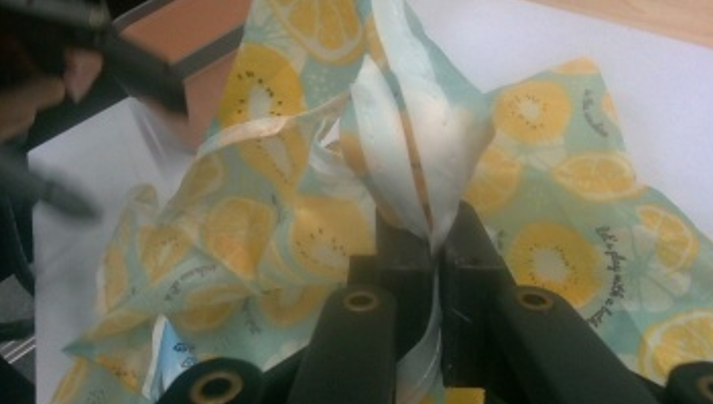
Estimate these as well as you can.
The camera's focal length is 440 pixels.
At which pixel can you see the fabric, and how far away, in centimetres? 415,167, 8.8 centimeters
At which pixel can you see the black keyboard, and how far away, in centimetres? I can't spot any black keyboard.
